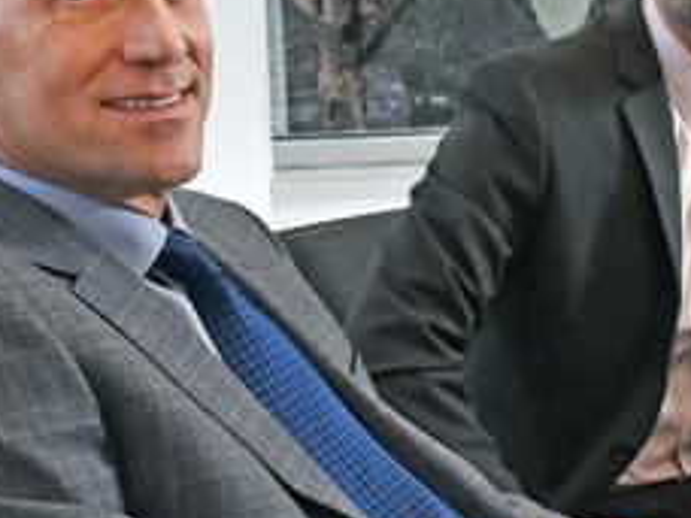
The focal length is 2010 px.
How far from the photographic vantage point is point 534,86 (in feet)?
7.94

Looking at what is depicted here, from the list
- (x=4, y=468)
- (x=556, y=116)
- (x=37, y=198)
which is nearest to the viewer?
(x=4, y=468)

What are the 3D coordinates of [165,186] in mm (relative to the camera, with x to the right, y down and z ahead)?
(-144, -59, 1668)

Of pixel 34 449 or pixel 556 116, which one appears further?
pixel 556 116

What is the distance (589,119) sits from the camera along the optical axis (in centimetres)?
242

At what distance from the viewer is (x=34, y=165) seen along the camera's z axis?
1656 millimetres

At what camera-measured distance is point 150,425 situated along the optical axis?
1.47 m

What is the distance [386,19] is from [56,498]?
3.31m

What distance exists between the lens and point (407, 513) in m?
1.67

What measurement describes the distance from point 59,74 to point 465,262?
32.5 inches

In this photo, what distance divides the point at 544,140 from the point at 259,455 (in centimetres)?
94

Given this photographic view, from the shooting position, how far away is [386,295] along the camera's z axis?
2.33 metres

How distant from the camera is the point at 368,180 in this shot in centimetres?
456

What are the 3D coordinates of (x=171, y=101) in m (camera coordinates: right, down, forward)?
(-0.14, -0.13, 1.65)

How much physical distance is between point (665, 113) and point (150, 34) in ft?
3.20

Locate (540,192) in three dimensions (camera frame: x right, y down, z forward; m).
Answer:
(0.23, -0.08, 2.39)

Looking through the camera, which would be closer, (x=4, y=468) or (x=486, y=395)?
(x=4, y=468)

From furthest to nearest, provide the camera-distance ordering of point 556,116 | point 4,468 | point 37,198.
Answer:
1. point 556,116
2. point 37,198
3. point 4,468

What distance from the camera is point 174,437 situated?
148 centimetres

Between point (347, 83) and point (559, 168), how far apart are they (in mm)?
2286

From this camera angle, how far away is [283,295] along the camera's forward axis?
1.88 m

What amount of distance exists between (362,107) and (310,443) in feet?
9.93

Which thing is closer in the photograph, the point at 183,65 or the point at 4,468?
the point at 4,468
